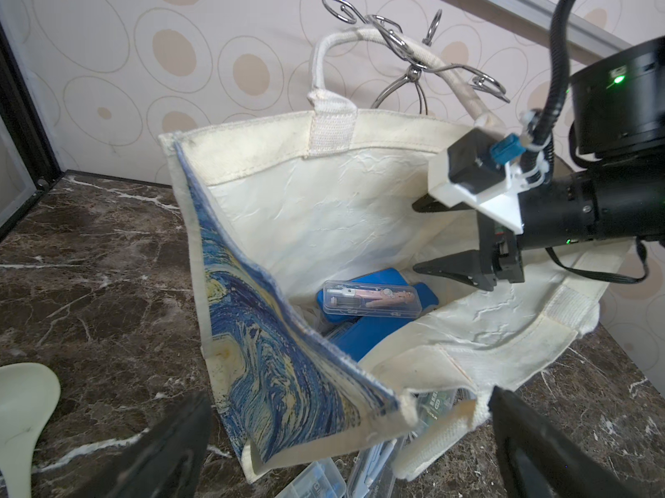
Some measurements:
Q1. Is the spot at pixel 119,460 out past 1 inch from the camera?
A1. Yep

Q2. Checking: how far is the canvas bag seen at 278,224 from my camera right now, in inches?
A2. About 9 inches.

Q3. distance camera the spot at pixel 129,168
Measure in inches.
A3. 22 inches or so.

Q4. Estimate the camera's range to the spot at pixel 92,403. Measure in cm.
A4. That's 30 centimetres.

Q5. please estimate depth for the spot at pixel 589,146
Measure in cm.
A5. Depth: 19 centimetres.

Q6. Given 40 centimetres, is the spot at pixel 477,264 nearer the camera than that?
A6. Yep

